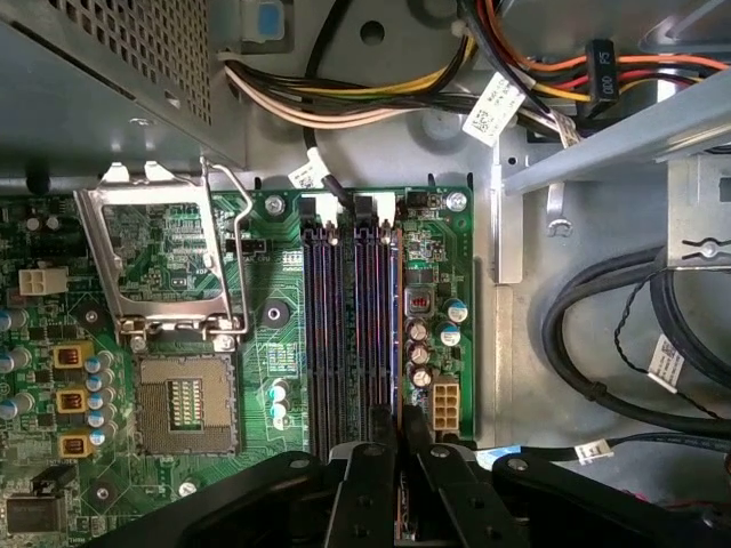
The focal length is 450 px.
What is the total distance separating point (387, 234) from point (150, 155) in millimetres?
87

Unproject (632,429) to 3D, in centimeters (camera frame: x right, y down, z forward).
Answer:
(11.9, 6.7, 19.9)

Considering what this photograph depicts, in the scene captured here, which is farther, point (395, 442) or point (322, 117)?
point (322, 117)

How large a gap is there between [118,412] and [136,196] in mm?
92

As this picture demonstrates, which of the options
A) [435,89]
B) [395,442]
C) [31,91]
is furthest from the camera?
[435,89]

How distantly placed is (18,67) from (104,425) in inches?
5.88

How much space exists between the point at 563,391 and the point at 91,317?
0.204 metres

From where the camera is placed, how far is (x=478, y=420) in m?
0.197

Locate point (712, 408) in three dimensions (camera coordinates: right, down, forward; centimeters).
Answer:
(15.1, 5.6, 19.5)

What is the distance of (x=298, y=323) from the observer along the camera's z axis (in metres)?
0.183

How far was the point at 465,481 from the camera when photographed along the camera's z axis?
99 mm

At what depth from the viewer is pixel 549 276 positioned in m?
0.197

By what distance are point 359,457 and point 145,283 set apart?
118 millimetres

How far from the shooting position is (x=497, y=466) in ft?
0.347

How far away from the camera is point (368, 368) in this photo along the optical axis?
17.8 cm

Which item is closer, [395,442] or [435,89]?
[395,442]

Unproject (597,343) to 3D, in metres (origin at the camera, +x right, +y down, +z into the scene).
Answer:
(0.103, 0.028, 0.199)

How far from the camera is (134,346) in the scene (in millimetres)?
182

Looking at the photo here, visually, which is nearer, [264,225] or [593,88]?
[593,88]

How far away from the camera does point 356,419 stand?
18.0 centimetres

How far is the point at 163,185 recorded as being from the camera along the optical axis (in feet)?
0.506

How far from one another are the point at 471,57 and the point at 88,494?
9.23 inches

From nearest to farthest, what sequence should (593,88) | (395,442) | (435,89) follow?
(395,442), (593,88), (435,89)
